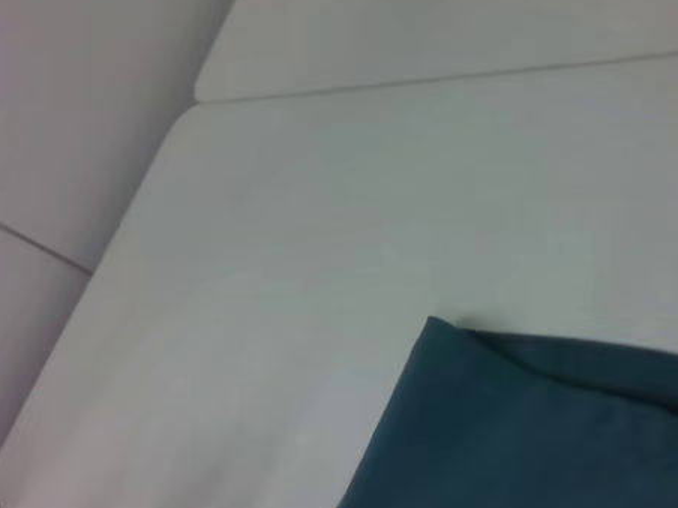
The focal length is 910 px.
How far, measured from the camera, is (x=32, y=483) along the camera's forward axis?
2.239 feet

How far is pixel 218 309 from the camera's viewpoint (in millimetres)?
618

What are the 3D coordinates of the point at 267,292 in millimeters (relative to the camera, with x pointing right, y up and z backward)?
(-46, -25, -586)

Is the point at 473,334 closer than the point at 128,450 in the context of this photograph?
Yes

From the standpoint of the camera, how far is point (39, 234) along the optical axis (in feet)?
2.561

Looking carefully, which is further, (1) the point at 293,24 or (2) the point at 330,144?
(1) the point at 293,24

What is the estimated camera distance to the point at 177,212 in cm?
72.5

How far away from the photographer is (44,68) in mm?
765

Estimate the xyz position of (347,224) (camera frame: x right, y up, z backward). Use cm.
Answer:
(0.5, 1.9, -56.0)

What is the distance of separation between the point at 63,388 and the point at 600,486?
484mm

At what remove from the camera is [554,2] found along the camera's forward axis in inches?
20.33

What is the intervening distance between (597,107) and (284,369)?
0.231 metres

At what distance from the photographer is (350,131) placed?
1.988 feet

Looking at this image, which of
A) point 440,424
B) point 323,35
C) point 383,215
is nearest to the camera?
point 440,424

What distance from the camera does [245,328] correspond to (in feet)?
1.917

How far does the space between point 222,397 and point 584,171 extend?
0.264 m

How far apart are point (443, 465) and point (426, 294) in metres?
0.099

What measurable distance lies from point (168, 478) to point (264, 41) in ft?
1.211

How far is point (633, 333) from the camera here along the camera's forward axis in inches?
14.87

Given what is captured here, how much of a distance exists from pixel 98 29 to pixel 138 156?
111mm

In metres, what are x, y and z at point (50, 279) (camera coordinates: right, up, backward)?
(-0.245, -0.022, -0.791)

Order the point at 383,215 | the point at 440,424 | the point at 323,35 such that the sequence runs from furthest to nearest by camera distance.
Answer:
the point at 323,35 > the point at 383,215 > the point at 440,424

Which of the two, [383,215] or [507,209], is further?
[383,215]
